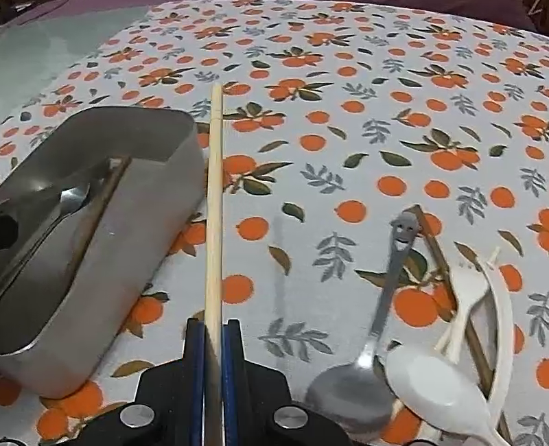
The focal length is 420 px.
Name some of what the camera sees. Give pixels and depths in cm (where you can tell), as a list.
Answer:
- white plastic spoon [442,385]: 17.9 cm
- pale wooden chopstick [215,193]
- brown chopstick [435,248]: 25.5 cm
- white fork [469,289]: 21.0 cm
- tray [140,261]: 24.0 cm
- metal spoon [353,392]: 19.4 cm

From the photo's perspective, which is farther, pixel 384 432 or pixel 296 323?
pixel 296 323

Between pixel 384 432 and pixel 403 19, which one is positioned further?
pixel 403 19

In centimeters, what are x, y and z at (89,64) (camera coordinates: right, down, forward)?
(-25.5, -22.8, 52.7)

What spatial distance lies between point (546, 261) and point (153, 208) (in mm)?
258

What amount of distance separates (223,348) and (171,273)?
0.160m

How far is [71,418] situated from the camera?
0.627 ft

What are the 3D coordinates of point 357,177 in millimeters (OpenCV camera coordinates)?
(62, -33, 308)

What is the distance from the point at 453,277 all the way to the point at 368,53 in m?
0.333

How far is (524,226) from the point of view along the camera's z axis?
26.3 cm

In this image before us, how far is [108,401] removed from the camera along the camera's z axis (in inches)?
7.83

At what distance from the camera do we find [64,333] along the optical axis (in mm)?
182

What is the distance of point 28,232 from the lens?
285 mm

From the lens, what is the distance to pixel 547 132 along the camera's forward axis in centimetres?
33.8

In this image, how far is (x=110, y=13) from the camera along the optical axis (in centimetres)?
71.1

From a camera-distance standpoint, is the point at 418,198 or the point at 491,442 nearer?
the point at 491,442

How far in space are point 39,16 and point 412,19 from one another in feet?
4.641

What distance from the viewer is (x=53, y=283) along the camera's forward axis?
0.256 m
